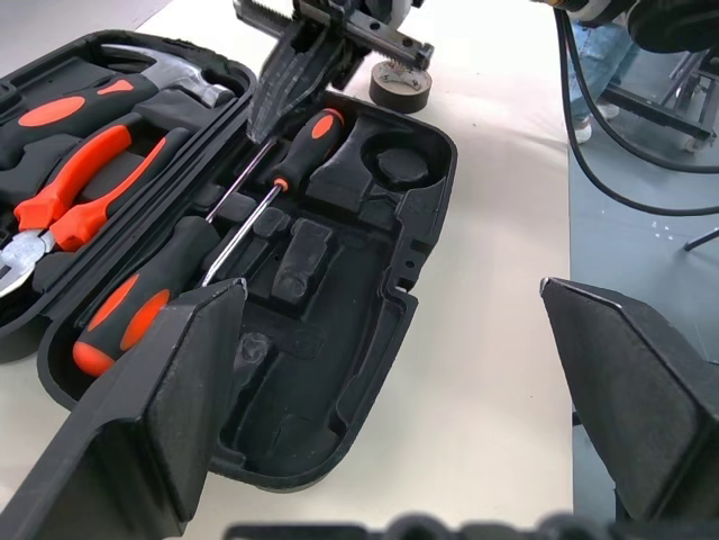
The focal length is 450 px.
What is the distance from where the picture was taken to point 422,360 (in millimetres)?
232

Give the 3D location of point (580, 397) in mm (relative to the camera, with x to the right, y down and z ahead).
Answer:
(43, 25, 86)

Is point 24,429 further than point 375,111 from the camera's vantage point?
No

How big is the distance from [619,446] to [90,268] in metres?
0.219

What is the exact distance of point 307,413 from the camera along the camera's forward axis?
199 mm

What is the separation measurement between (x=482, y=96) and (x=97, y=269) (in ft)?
1.092

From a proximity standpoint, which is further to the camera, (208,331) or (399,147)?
(399,147)

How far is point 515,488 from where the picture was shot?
0.200 meters

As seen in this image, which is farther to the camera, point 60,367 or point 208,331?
point 60,367

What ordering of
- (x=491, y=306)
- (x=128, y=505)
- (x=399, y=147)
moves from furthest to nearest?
(x=399, y=147) > (x=491, y=306) > (x=128, y=505)

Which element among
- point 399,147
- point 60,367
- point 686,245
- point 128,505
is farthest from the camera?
point 686,245

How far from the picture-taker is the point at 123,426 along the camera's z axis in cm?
5.7

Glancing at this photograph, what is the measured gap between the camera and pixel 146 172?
9.67 inches

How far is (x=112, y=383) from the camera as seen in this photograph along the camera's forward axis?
0.204 feet

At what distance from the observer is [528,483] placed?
0.202 meters

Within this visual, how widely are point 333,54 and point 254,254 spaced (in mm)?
120

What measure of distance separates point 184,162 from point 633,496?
25.2 cm

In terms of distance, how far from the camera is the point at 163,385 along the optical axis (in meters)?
0.062

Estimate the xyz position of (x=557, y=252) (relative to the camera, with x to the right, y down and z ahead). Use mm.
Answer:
(129, -12, 289)

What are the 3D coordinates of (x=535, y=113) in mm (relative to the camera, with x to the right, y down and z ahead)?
(153, -138, 385)

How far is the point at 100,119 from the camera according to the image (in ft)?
0.899

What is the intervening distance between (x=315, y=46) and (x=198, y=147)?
8.9 cm

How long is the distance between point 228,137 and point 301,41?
71 millimetres
